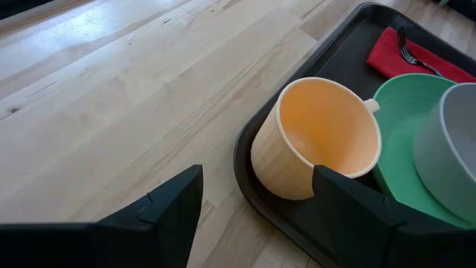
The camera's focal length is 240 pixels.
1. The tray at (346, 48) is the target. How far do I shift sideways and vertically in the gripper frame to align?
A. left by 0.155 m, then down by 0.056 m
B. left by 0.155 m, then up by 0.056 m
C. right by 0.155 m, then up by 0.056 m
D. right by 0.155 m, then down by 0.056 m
C. right by 0.155 m, then up by 0.056 m
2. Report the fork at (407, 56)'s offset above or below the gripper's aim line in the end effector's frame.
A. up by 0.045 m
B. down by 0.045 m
A. up by 0.045 m
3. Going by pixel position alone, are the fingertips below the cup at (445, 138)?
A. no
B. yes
B. yes
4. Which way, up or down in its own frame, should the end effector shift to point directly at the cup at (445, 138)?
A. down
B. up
A. down
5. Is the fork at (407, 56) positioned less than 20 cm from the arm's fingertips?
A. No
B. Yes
A. No
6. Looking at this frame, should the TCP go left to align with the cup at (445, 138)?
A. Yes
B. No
B. No
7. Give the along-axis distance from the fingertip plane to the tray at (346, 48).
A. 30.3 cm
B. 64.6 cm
A. 30.3 cm
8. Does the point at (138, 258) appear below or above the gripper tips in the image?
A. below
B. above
A. below
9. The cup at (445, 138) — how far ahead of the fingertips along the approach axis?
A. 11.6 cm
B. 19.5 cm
A. 11.6 cm
